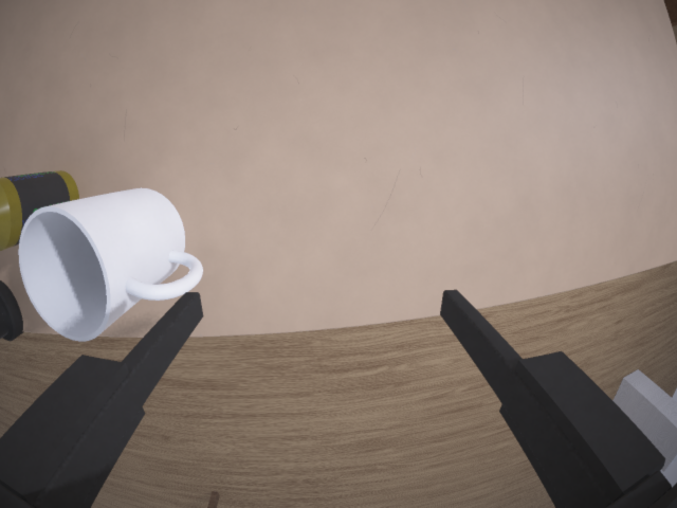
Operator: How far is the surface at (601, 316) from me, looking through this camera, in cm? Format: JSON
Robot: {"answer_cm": 142.1}
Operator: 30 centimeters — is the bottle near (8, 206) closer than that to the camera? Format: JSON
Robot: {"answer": true}
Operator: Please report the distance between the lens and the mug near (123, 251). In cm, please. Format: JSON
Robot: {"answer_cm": 15.6}
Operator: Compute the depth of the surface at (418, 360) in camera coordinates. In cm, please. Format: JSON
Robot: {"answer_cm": 136.8}
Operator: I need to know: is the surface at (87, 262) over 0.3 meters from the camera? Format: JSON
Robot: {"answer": false}
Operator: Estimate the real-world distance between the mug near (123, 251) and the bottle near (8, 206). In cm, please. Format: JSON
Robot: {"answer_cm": 12.7}
